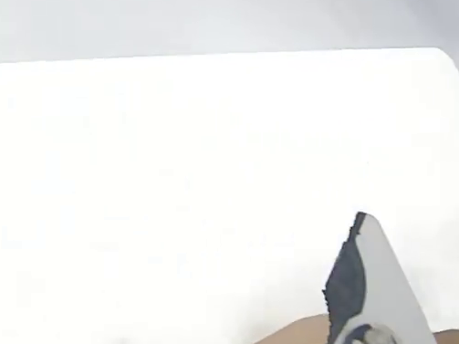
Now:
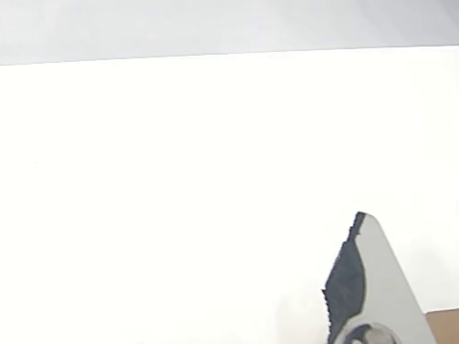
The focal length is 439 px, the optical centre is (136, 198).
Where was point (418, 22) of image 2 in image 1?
[383, 20]
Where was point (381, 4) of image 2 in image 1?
[349, 2]
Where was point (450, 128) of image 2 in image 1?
[409, 130]
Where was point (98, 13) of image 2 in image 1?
[65, 5]
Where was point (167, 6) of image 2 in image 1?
[136, 0]
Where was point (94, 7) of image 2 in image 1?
out of view
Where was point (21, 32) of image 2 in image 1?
out of view
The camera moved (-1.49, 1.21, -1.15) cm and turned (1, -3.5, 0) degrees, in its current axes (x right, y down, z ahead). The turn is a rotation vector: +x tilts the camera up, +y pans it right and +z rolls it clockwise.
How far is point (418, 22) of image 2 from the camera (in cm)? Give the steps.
In image 1: (383, 20)
Lens distortion: too large to triangulate
Depth by eye ≈ 190.5 cm
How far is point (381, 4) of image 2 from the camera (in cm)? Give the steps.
In image 1: (349, 2)
Lens distortion: too large to triangulate
Depth by eye ≈ 186.6 cm
